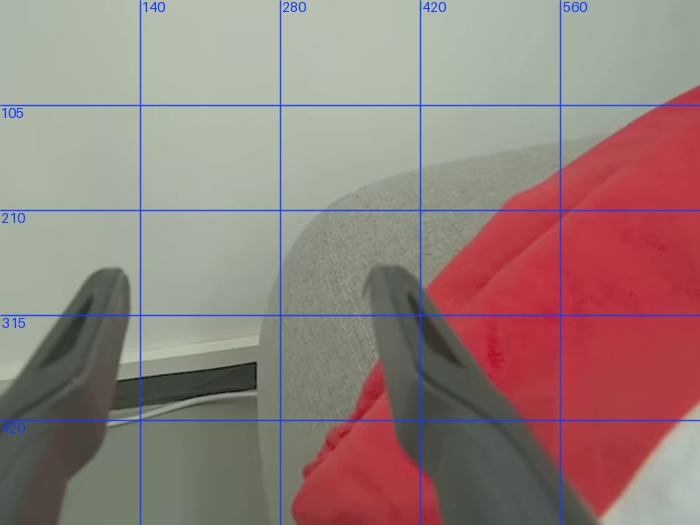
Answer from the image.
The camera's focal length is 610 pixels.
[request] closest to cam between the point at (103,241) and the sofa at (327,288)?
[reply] the sofa at (327,288)
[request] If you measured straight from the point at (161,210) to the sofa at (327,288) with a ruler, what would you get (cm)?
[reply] about 24 cm
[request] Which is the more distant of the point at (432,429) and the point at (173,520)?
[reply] the point at (173,520)
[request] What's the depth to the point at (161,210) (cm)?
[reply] about 47 cm
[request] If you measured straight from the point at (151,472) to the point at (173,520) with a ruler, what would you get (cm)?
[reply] about 5 cm
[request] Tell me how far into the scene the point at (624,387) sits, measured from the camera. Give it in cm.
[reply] about 13 cm
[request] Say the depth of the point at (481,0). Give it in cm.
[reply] about 44 cm
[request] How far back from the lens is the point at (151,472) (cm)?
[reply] about 51 cm
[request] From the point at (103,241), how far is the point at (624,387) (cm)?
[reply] about 42 cm
